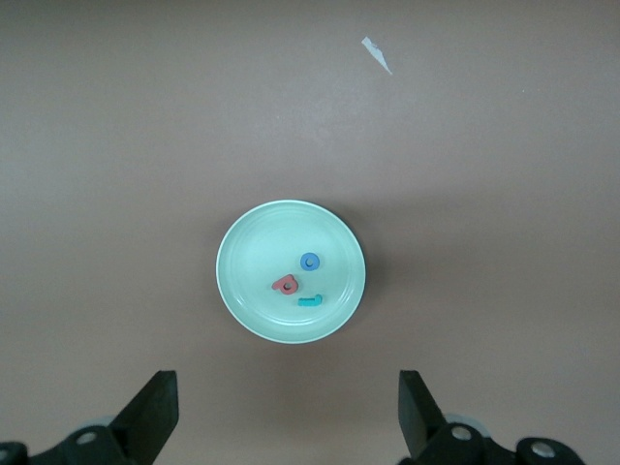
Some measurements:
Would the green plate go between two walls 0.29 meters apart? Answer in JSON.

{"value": true}

